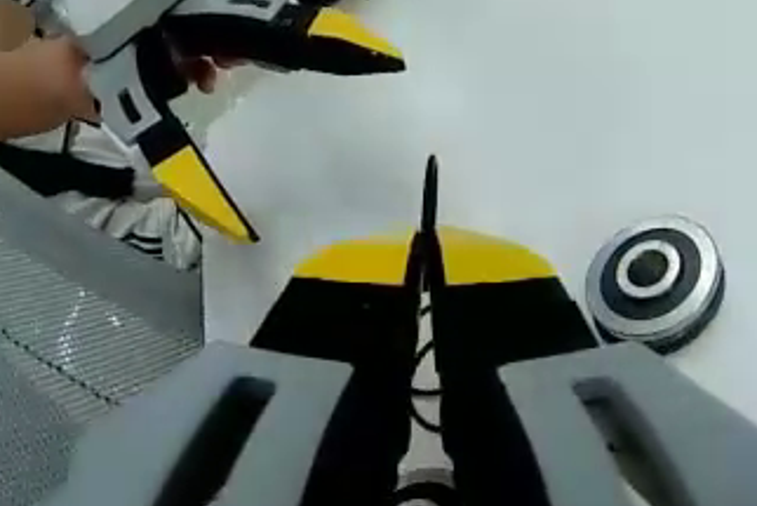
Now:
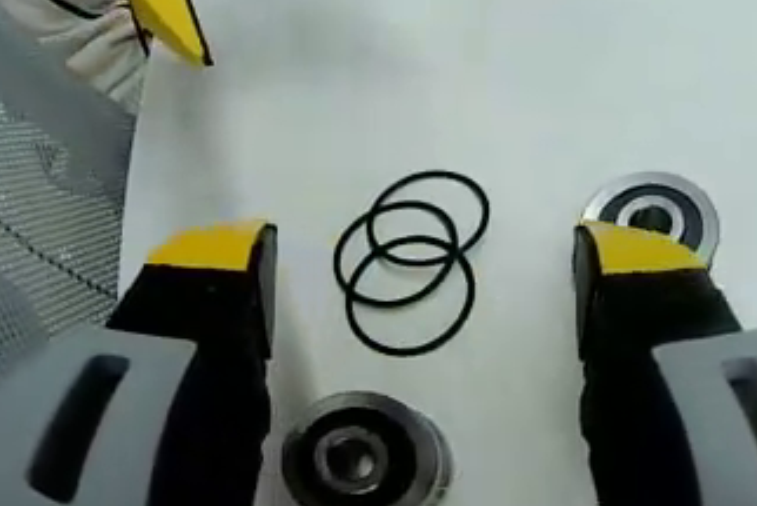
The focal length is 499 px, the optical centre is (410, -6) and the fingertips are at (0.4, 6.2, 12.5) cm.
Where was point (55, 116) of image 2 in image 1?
[130, 295]
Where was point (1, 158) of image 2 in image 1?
[89, 340]
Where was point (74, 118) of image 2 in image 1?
[148, 294]
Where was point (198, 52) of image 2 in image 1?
[243, 233]
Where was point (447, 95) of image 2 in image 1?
[469, 197]
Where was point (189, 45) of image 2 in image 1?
[233, 229]
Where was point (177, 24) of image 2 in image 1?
[217, 213]
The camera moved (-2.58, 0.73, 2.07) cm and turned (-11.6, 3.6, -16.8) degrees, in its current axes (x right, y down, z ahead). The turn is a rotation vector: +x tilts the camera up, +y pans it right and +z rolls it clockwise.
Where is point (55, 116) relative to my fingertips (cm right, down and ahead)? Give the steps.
Same point in image 1: (130, 295)
Lens distortion: too large to triangulate
Depth by eye: about 22.0 cm
Right of the camera: about -19.7 cm
Down from the camera: about 6.8 cm
Offset = (right, down, depth) - fingertips = (-19.7, 6.8, 22.0) - (0.4, 6.2, 12.5) = (-20.1, 0.6, 9.5) cm
If I closed now, would that point be between the fingertips? no
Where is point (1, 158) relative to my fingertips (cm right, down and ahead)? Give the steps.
Same point in image 1: (89, 340)
Lens distortion: too large to triangulate
Depth by eye: about 17.0 cm
Right of the camera: about -19.7 cm
Down from the camera: about 7.9 cm
Offset = (right, down, depth) - fingertips = (-19.7, 7.9, 17.0) - (0.4, 6.2, 12.5) = (-20.1, 1.7, 4.5) cm
If I closed now, would that point be between the fingertips? no
